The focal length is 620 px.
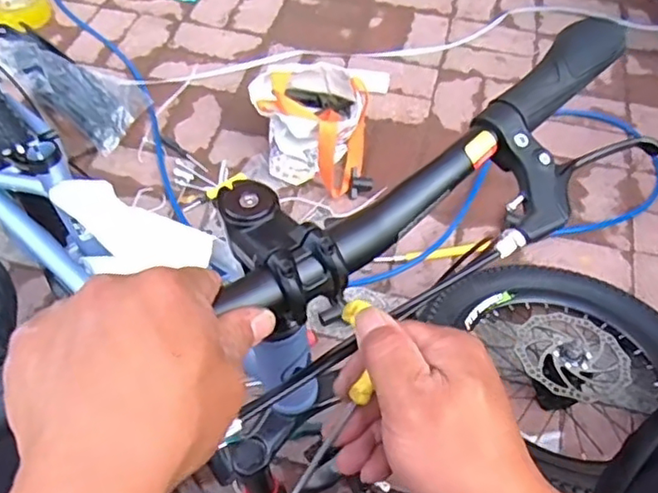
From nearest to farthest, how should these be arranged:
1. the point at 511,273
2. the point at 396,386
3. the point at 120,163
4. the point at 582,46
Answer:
the point at 396,386
the point at 582,46
the point at 511,273
the point at 120,163

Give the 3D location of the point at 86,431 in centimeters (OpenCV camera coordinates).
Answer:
(-9.2, 7.1, 23.5)

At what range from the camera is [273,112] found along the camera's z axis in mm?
1110

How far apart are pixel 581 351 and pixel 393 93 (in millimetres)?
711

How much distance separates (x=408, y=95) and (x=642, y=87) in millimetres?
519

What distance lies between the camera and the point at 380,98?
4.262ft

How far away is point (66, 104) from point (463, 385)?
1153mm

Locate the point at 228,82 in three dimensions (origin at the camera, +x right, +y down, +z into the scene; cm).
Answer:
(-22.2, -36.3, 136.4)

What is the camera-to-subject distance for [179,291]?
26.5 centimetres

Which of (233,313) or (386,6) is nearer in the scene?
(233,313)

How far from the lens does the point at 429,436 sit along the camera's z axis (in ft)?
0.938

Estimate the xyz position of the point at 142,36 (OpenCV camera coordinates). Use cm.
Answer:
(-43.1, -48.4, 142.3)

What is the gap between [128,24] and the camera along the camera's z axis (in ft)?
4.740

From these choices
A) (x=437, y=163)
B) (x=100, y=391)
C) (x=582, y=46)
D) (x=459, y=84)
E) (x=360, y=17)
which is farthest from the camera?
(x=360, y=17)

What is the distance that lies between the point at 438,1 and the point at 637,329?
39.04 inches

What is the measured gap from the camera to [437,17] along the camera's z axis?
1496 millimetres

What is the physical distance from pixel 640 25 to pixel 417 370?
1490mm

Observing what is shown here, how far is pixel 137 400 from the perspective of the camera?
237 mm

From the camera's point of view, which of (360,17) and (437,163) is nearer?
(437,163)

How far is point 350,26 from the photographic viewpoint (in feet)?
4.809

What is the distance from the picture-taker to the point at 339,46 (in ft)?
4.663

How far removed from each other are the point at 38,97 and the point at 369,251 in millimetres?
1106
